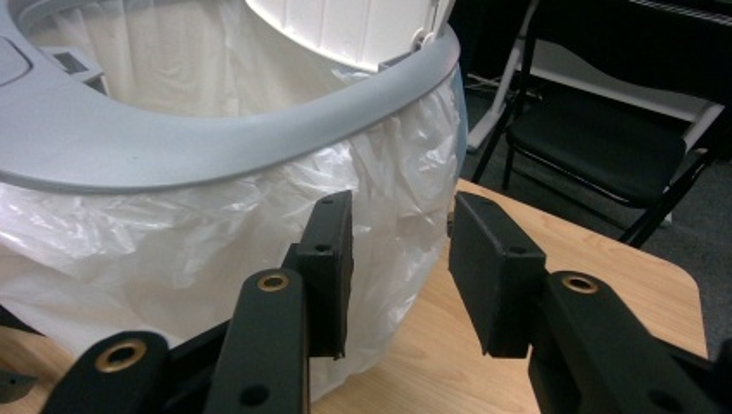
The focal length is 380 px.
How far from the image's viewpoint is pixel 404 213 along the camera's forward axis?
0.170m

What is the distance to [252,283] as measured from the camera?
0.069 meters

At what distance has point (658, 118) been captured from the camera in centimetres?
160.3

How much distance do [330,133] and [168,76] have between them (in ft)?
0.623

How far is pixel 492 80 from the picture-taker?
79.39 inches

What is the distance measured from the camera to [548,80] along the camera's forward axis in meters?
1.740

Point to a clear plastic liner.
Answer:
(173, 233)

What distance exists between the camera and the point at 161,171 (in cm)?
9.8

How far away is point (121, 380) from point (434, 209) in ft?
0.474

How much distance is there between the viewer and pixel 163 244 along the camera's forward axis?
0.338ft

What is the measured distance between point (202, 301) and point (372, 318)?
103 mm

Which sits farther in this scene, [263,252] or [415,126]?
[415,126]

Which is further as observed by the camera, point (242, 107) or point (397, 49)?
point (242, 107)

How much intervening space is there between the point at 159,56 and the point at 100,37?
0.035 meters

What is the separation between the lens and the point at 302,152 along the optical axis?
11.3 centimetres

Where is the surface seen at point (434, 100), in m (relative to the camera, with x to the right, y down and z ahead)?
(0.028, -0.043, 0.152)

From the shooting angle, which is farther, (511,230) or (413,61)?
(413,61)

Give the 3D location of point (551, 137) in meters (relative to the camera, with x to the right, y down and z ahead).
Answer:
(0.461, -0.172, 0.926)
